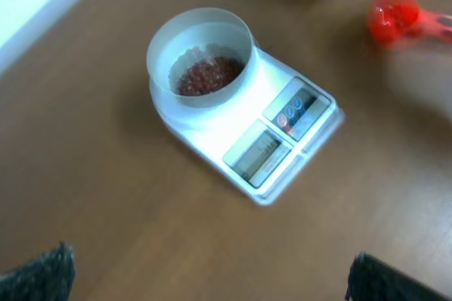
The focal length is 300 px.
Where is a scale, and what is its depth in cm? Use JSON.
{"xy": [255, 126], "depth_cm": 35.3}
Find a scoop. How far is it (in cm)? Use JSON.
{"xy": [399, 21], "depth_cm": 37.1}
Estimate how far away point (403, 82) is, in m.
0.36
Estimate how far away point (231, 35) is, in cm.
35.2
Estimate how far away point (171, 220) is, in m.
0.36
